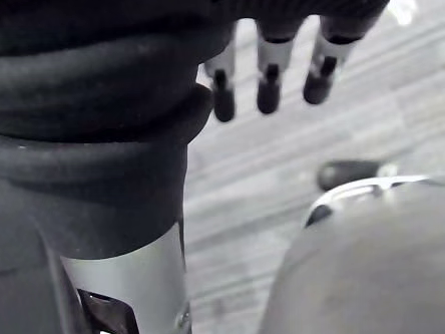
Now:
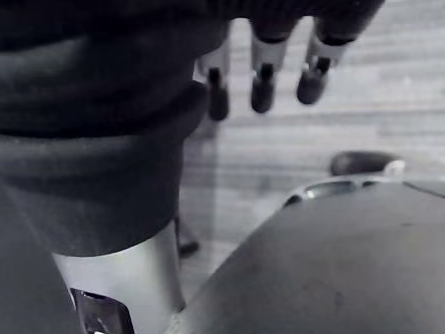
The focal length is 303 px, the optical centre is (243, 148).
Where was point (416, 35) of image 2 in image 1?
[296, 134]
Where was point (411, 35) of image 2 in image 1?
[292, 135]
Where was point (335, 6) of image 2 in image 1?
on the gripper
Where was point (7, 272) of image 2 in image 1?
out of view
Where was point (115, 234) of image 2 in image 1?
on the gripper
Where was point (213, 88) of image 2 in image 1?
on the gripper
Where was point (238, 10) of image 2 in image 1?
on the gripper
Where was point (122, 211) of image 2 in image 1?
on the gripper
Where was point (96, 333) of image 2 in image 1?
on the gripper
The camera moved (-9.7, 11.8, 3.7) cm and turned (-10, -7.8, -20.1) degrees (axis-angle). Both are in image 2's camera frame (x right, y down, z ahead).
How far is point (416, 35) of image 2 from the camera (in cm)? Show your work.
Match in image 1: (296, 134)
Lens distortion: small
With the camera's turn undone = (296, 134) rotated by (10, 7.8, 20.1) degrees = (352, 107)
Parallax in y = 107 - 35 = 72 px
Pixels from centre = 107 - 148 = -41 px
Depth = (focal length · move down - pixels from centre · move ahead) / parallax = (303 · 11.8 - (-41) · 3.7) / 72 = (3575.4 - (-151.7)) / 72 = 3727.1 / 72 = 51.8 cm
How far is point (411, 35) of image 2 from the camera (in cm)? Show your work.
Match in image 1: (292, 135)
Lens distortion: small
With the camera's turn undone = (292, 135) rotated by (10, 7.8, 20.1) degrees = (347, 107)
Parallax in y = 107 - 35 = 72 px
Pixels from centre = 107 - 148 = -41 px
Depth = (focal length · move down - pixels from centre · move ahead) / parallax = (303 · 11.8 - (-41) · 3.7) / 72 = (3575.4 - (-151.7)) / 72 = 3727.1 / 72 = 51.8 cm
